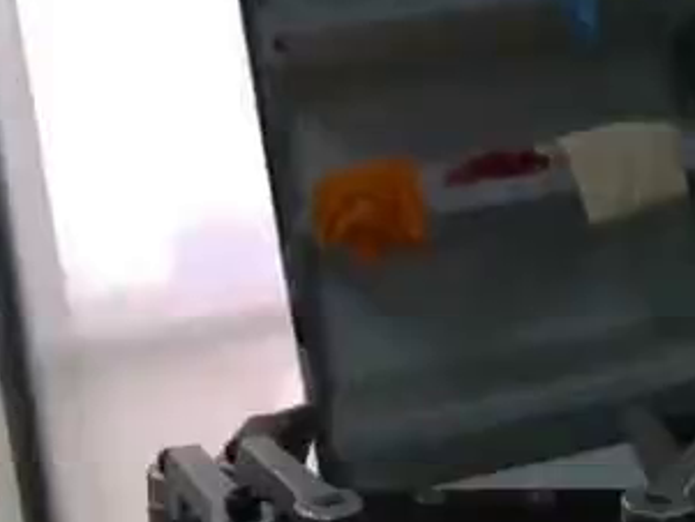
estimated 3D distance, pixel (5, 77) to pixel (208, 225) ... 0.58 m.
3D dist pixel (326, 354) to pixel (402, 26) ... 0.67 m.
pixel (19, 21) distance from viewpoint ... 1.82 m.
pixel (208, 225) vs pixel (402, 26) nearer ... Pixel (402, 26).
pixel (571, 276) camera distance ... 1.61 m.
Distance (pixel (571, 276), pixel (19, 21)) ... 1.39 m.
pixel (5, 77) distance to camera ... 1.82 m.
